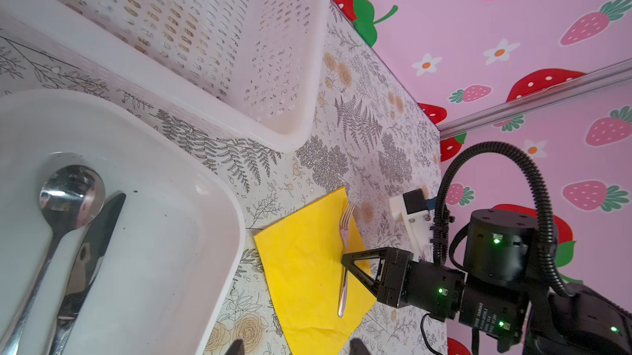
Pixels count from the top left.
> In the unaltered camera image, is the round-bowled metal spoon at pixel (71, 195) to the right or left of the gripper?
left
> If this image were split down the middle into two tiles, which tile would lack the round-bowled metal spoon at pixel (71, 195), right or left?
right
